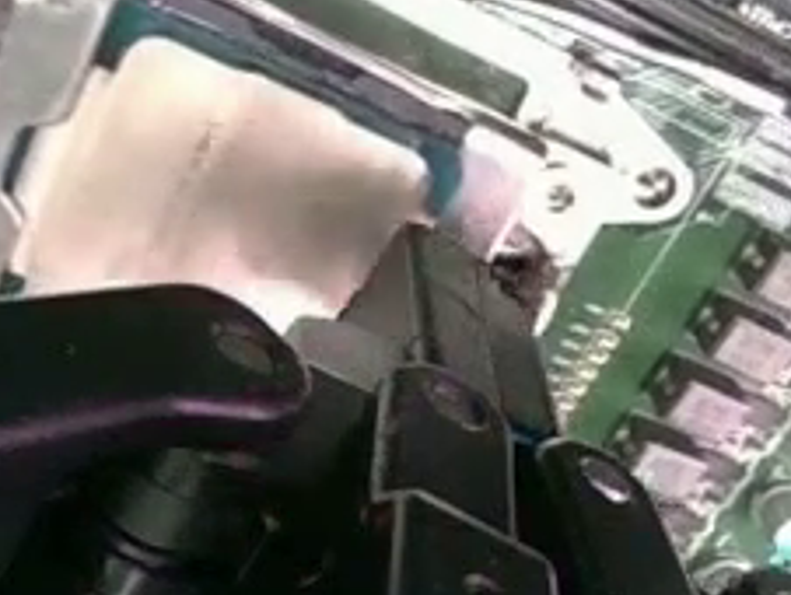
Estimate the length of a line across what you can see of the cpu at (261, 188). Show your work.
True size ≈ 4.6 cm
Opposite edges: (35, 157), (420, 211)
Size in pixels = √((420 - 35)² + (211 - 157)²) = 389 px
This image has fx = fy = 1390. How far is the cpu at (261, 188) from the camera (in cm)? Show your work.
Depth = focal length × true size / size in pixels = 1390 × 4.6 / 389 = 16.4 cm
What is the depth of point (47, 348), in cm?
9.9
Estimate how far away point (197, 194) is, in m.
0.165
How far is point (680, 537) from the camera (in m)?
0.202
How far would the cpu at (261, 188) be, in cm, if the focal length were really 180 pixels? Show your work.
Depth = focal length × true size / size in pixels = 180 × 4.6 / 389 = 2.1 cm
